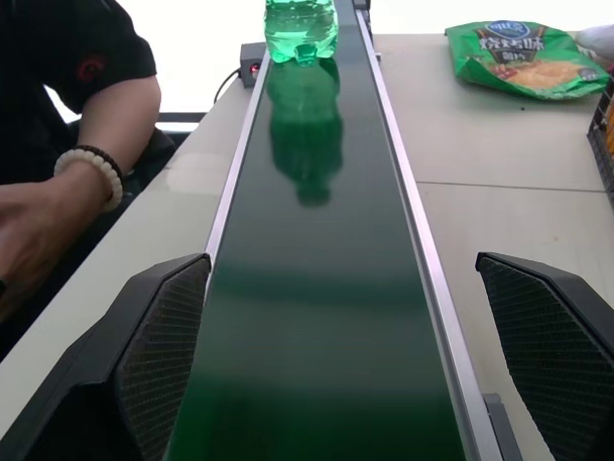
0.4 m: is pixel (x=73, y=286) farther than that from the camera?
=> nope
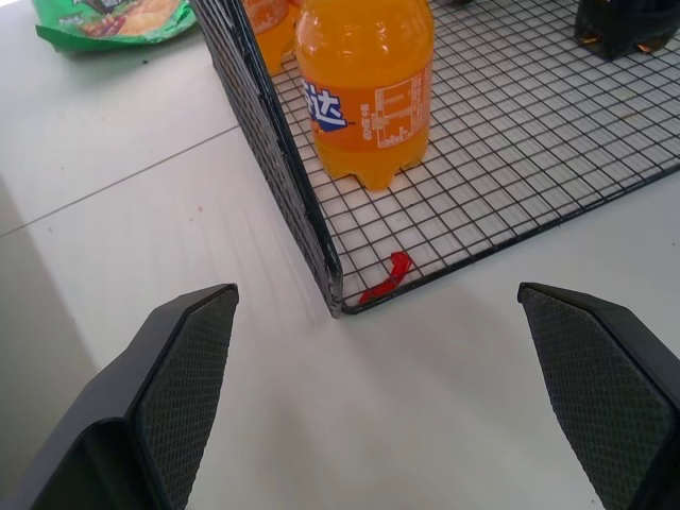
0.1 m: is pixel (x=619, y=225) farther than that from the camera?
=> yep
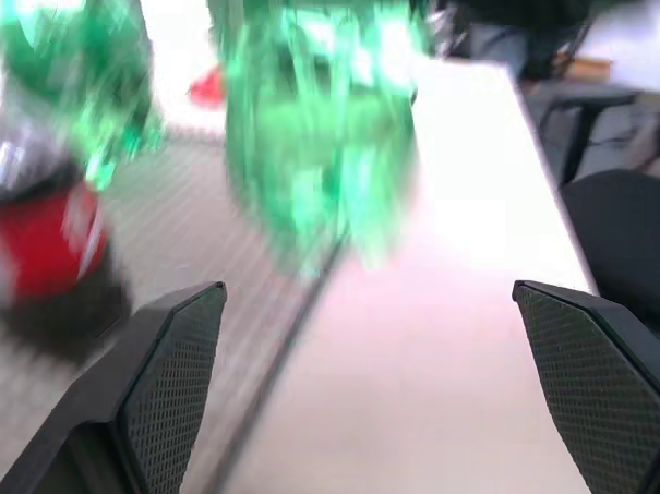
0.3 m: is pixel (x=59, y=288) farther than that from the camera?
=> nope
